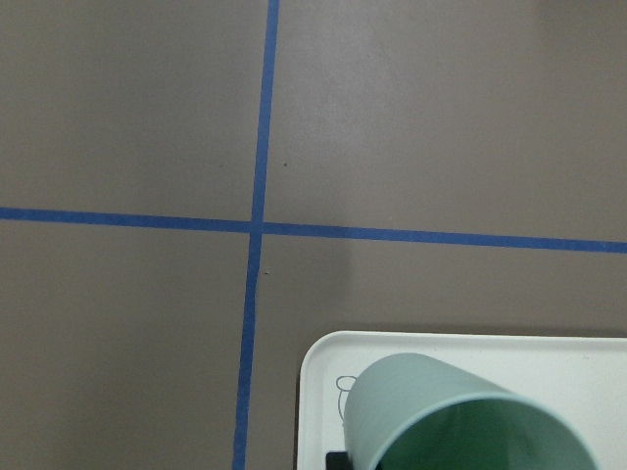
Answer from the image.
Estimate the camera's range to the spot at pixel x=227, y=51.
Roughly 40.1 cm
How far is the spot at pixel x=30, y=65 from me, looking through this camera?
Roughly 38.2 cm
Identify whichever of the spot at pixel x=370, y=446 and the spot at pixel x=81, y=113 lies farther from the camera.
The spot at pixel x=81, y=113
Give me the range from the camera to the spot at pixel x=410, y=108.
Roughly 40.7 cm
